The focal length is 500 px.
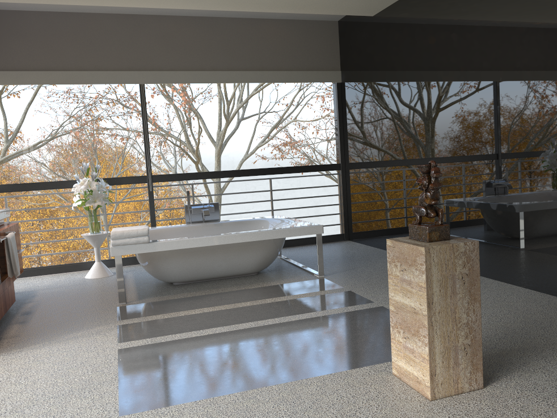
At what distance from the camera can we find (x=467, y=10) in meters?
4.37

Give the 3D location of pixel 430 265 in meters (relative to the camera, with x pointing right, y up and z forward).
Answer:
(0.67, -0.25, 2.21)

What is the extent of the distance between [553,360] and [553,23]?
236cm

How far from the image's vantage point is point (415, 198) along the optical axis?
5384mm

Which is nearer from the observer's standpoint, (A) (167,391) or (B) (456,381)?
(B) (456,381)

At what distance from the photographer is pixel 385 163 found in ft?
19.4

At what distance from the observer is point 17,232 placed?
477cm

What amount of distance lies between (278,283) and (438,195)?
2606 mm

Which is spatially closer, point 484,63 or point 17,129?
point 484,63

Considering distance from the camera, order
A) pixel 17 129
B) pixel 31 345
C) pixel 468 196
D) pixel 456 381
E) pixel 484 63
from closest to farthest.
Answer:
pixel 456 381, pixel 31 345, pixel 484 63, pixel 468 196, pixel 17 129

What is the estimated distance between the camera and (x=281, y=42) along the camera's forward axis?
6552 mm

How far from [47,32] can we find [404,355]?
5.33 meters

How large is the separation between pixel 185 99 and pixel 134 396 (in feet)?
42.8

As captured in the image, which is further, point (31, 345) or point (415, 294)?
point (31, 345)

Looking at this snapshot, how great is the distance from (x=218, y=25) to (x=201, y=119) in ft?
41.5

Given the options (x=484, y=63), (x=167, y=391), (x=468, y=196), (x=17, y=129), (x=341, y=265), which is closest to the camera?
(x=167, y=391)

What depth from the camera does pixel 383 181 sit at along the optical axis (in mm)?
6003

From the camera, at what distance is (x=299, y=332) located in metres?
3.29

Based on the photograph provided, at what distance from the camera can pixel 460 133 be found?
4.59m

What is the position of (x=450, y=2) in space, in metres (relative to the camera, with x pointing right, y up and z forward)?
(1.57, 1.89, 4.58)

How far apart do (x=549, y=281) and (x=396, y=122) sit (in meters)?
2.50

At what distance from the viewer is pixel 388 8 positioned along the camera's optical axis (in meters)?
5.56

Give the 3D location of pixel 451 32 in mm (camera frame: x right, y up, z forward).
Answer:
(1584, 1618, 4598)
